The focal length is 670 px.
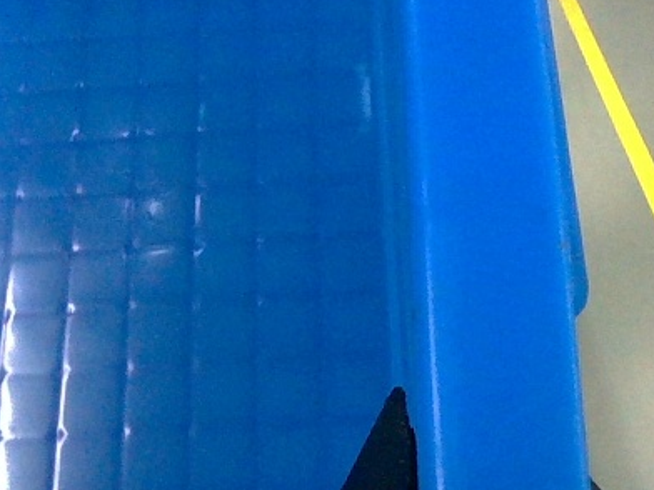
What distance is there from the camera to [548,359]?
0.07 meters

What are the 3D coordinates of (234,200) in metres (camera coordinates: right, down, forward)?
(-0.033, -0.016, 0.246)

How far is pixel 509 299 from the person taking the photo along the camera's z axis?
0.07m

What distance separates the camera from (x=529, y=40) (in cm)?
7.3

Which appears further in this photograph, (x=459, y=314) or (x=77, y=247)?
(x=77, y=247)

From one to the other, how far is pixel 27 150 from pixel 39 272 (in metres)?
0.05

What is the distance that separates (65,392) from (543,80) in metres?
0.21

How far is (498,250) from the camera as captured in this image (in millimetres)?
67

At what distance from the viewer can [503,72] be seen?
0.237ft

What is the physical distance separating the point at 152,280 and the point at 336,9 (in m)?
0.12

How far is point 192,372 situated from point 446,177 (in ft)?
0.57

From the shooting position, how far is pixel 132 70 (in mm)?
262

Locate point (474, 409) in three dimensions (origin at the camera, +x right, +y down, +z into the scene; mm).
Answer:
(15, 16, 65)

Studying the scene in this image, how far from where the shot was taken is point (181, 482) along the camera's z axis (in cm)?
21.8

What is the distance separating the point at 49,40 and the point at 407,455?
253 millimetres

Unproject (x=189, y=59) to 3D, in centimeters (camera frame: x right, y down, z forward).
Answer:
(-5.1, -7.1, 26.1)

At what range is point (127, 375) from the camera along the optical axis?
231mm

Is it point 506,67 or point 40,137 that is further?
point 40,137

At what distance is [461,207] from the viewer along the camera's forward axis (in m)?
0.07

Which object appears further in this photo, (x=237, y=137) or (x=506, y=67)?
(x=237, y=137)

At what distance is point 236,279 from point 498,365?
17.8cm
